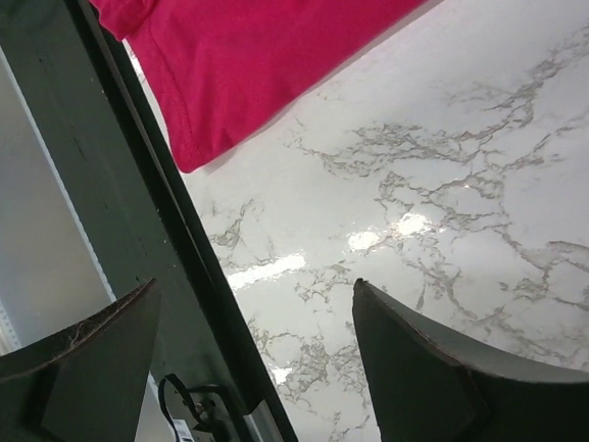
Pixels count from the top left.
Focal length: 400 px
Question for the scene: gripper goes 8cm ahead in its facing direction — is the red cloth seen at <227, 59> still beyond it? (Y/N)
Y
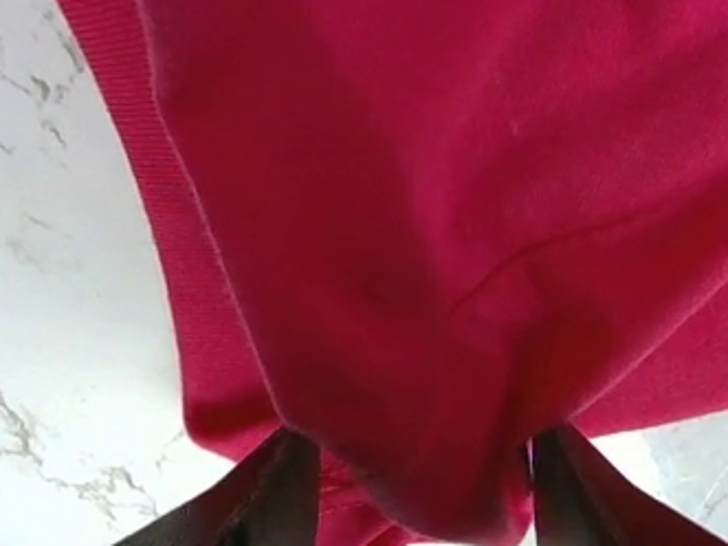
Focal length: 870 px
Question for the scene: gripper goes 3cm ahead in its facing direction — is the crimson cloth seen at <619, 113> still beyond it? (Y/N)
N
